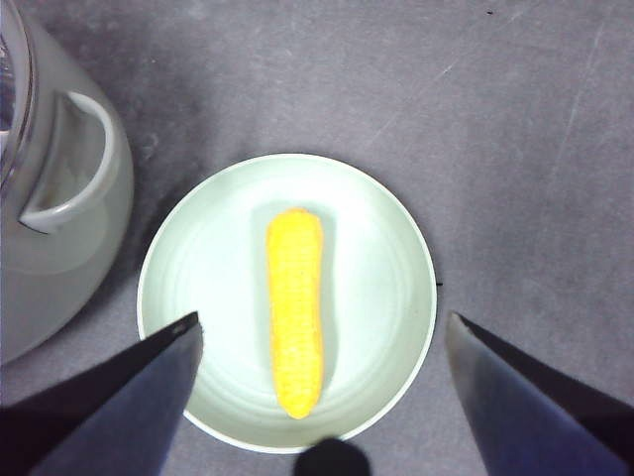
Prompt: How far off is the corn at column 295, row 310 from whoever took this picture?
a) 144 millimeters b) 73 millimeters c) 286 millimeters d) 37 millimeters
Response: c)

Prompt: How far off is the smooth pale-green plate at column 386, row 249 from whoever took this picture?
a) 196 millimeters b) 552 millimeters c) 329 millimeters
Response: c)

Prompt: How far off is the spot at column 266, row 160 from whoever took this picture?
a) 1851 millimeters b) 330 millimeters c) 586 millimeters d) 1041 millimeters
Response: b)

Prompt: How far off is the spot at column 352, row 399 from whoever took this picture?
a) 301 millimeters b) 780 millimeters c) 484 millimeters d) 187 millimeters
Response: a)

Prompt: How far off is the spot at column 171, row 228 from whoever took this picture?
a) 318 millimeters b) 171 millimeters c) 594 millimeters d) 1109 millimeters
Response: a)

Prompt: How far off is the spot at column 607, row 415 from whoever took this picture?
a) 117 millimeters b) 77 millimeters c) 177 millimeters d) 51 millimeters
Response: b)

Prompt: What's the depth to the spot at column 251, row 40?
a) 51 millimeters b) 101 millimeters c) 198 millimeters d) 391 millimeters
Response: d)

